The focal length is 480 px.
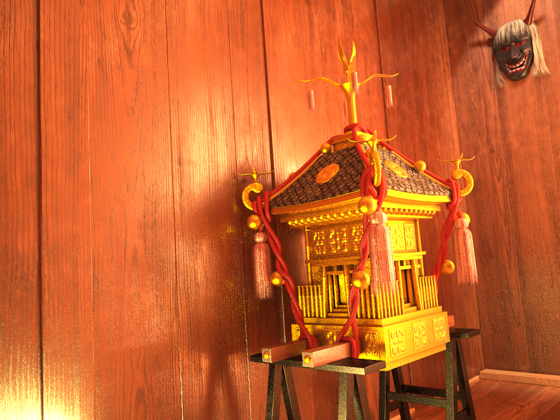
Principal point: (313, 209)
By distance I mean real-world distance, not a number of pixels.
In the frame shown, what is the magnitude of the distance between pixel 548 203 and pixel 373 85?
1198 millimetres

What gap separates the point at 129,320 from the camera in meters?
1.36

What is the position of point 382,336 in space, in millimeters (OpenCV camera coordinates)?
(197, 362, 1388)

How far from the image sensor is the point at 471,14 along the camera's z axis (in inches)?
120

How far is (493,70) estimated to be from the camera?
9.62 feet

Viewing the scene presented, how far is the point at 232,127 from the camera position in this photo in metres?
1.72

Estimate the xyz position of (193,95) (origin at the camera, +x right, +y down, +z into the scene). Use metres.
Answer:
(-0.40, -0.38, 1.62)

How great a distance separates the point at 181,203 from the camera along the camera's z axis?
1.53 meters

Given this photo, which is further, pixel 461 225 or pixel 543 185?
pixel 543 185

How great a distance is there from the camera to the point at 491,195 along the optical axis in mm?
2914

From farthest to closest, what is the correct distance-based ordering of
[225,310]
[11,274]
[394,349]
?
[225,310]
[394,349]
[11,274]

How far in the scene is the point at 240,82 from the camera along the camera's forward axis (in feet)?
5.85

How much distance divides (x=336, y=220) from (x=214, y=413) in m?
0.72

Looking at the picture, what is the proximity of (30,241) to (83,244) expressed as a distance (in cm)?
13

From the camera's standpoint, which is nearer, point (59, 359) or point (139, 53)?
point (59, 359)

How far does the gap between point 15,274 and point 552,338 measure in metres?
2.57

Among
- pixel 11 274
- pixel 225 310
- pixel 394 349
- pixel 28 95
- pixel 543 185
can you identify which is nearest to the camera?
pixel 11 274

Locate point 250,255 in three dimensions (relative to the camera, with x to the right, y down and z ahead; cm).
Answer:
(-22, 16, 171)

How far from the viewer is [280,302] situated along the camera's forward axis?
5.84ft

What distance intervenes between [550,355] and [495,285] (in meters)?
0.46

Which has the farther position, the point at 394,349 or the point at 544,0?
the point at 544,0

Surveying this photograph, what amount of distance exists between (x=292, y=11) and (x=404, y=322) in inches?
53.9

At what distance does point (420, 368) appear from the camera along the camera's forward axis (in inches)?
93.6
